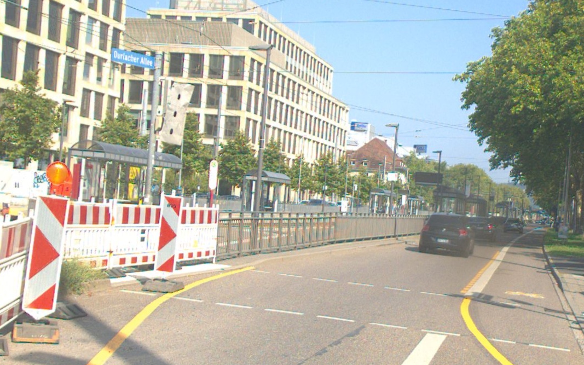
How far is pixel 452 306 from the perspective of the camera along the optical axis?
489 inches

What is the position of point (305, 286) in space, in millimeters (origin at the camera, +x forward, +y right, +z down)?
(13287, 210, 1489)

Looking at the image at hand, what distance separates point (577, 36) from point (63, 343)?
3641 cm

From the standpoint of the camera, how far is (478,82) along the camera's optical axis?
145 feet

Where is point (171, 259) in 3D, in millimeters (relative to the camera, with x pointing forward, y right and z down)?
(12647, -1697, 1031)

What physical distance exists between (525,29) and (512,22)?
10.8ft

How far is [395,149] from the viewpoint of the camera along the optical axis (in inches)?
1473

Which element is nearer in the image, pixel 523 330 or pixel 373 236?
pixel 523 330

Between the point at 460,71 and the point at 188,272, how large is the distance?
37026 mm

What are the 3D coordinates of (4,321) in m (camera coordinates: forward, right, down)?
(7.92, -2.49, 1.15)

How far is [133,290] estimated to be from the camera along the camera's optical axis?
442 inches

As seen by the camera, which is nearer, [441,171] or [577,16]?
[577,16]

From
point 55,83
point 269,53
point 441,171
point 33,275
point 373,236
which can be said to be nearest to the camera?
point 33,275

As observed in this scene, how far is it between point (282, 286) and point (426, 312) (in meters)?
2.51

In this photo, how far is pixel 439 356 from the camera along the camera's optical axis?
8.31 meters

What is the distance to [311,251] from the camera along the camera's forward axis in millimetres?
21222

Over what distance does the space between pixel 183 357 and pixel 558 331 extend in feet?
17.7

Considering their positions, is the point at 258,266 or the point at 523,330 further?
the point at 258,266

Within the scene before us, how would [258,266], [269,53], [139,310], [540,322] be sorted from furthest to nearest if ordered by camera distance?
[269,53] > [258,266] > [540,322] > [139,310]

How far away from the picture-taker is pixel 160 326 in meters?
8.70

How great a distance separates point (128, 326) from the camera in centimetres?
861

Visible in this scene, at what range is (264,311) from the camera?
10292 millimetres

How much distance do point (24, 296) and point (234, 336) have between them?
1963mm
